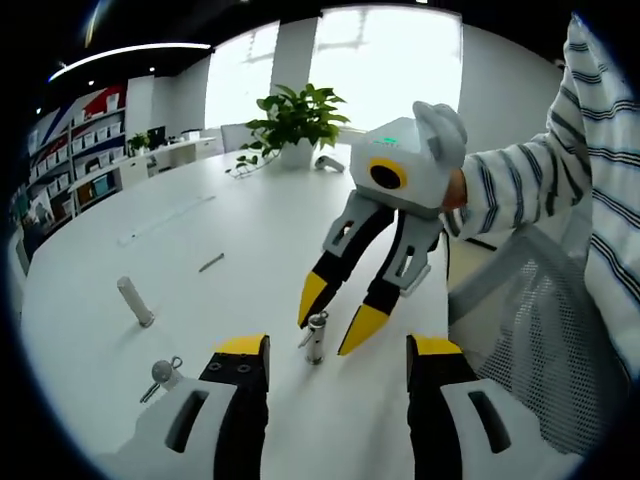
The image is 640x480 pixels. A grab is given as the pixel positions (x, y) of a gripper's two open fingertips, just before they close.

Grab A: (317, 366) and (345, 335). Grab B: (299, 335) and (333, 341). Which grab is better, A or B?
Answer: B

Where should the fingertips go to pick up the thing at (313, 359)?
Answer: [[295, 337], [336, 342]]

